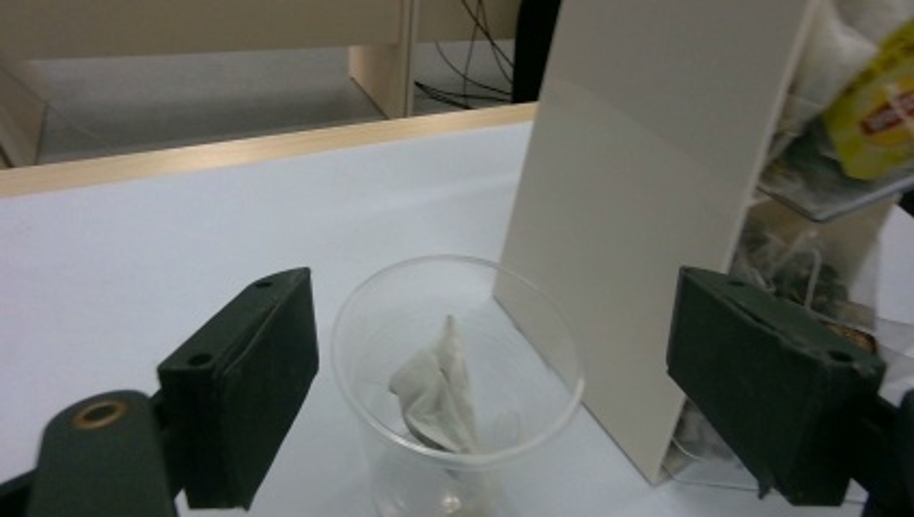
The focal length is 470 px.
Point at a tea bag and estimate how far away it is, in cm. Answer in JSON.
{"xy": [430, 382], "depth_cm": 15.3}
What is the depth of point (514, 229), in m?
0.238
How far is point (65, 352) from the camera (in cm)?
21.3
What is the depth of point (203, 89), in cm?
186.5
